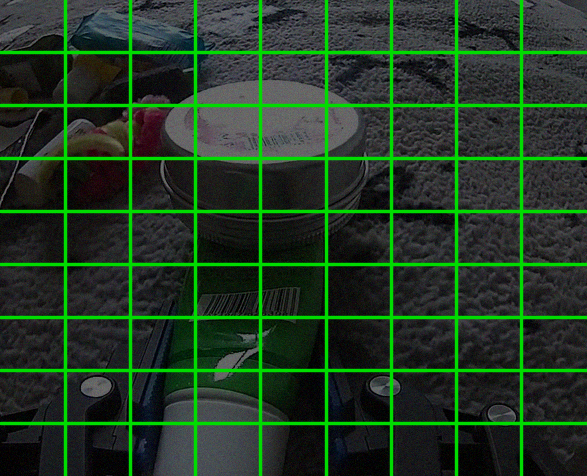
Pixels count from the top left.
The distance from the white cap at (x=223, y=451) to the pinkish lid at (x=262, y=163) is 7 cm.
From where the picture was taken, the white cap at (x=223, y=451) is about 7 cm away.
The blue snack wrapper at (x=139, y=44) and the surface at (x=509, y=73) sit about 25 cm from each other.
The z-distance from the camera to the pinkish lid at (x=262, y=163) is 10 cm.
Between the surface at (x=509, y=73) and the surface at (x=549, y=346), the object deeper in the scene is the surface at (x=509, y=73).
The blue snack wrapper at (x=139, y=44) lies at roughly 21 cm from the camera.
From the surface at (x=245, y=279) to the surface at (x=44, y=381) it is 8 cm.
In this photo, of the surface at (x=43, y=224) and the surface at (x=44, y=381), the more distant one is the surface at (x=43, y=224).
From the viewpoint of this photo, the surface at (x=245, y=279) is 11 cm away.
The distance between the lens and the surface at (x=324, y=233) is 11 cm.
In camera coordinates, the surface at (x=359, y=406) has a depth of 8 cm.
